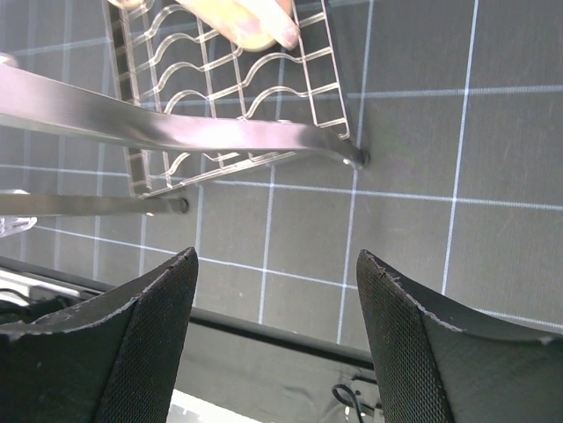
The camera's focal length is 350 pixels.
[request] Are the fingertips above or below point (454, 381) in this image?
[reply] above
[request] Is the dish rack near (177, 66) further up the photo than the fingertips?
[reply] yes
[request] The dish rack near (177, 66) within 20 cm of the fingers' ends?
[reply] no
